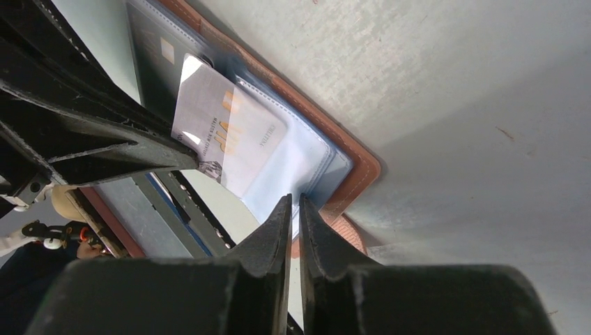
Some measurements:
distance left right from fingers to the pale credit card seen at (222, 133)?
3.7 centimetres left
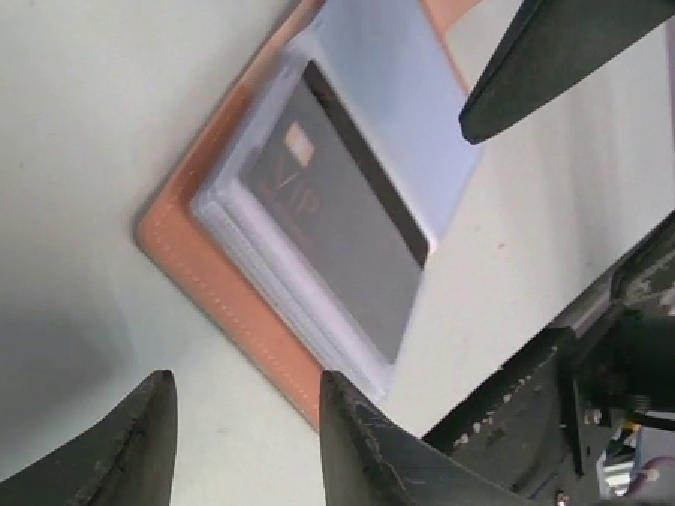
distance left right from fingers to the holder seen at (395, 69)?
5.1 centimetres right
